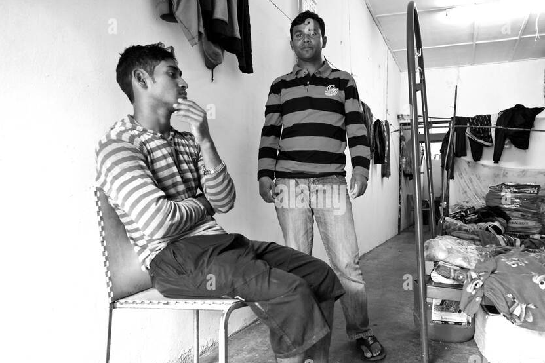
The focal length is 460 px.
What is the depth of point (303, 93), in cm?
211.0
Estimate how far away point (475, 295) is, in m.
1.98
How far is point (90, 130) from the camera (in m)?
1.52
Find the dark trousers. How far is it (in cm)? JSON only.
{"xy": [256, 284], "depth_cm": 128.7}
